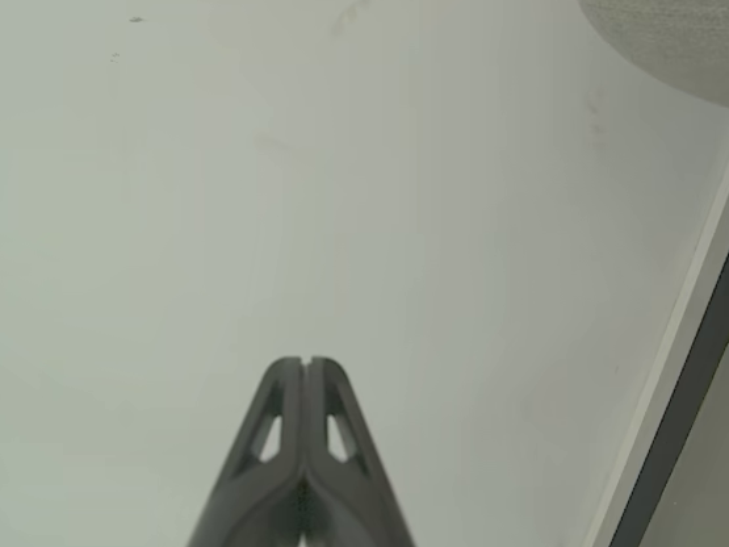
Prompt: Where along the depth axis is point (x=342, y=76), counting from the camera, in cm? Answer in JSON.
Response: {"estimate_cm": 53.5}

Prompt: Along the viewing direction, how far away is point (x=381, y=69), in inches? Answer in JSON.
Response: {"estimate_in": 21.2}

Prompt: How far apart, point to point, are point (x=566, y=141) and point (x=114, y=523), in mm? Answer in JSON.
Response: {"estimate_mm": 603}

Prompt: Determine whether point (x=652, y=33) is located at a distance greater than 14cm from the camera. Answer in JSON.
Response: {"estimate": true}

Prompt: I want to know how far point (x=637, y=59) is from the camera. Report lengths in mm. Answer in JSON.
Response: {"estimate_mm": 386}

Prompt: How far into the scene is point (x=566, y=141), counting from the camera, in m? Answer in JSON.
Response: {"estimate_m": 0.584}

